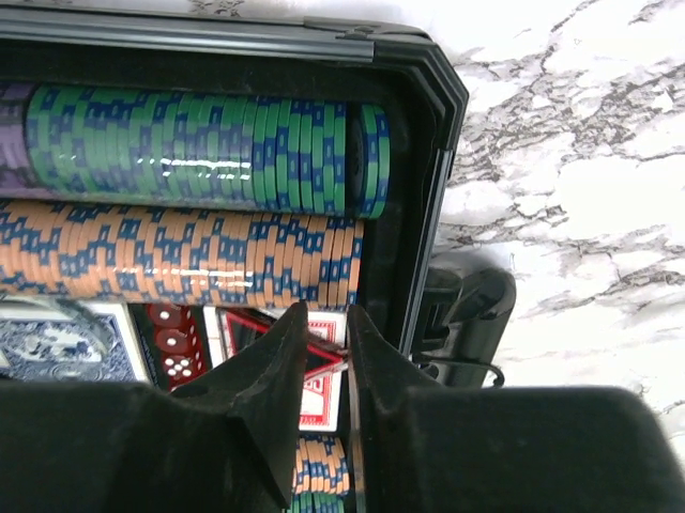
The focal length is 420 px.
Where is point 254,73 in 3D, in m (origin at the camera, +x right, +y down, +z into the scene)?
(-0.027, -0.055, 0.122)

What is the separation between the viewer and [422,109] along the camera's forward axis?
121 millimetres

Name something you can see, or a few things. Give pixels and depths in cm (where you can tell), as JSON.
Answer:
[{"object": "blue deck", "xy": [64, 347], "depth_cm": 19.4}, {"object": "red-rimmed triangular disc", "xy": [256, 330]}, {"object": "red card deck", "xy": [318, 398], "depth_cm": 22.4}]

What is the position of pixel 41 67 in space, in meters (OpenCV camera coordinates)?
(-0.089, -0.057, 0.121)

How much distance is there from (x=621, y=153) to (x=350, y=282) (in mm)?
128

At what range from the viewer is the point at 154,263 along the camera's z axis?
0.151 meters

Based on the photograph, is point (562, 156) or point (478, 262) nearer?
point (562, 156)

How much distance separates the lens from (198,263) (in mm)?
152

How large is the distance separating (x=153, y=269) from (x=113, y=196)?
29 millimetres

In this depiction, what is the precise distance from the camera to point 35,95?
124 mm

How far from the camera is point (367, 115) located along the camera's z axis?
12.8cm

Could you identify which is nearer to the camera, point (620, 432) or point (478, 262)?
point (620, 432)

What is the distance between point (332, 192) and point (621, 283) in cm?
17.3

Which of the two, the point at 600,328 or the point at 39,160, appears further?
the point at 600,328

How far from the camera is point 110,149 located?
0.410 feet

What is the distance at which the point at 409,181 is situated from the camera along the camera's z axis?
137 millimetres

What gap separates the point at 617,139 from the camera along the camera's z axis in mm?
172

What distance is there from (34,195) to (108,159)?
36 mm
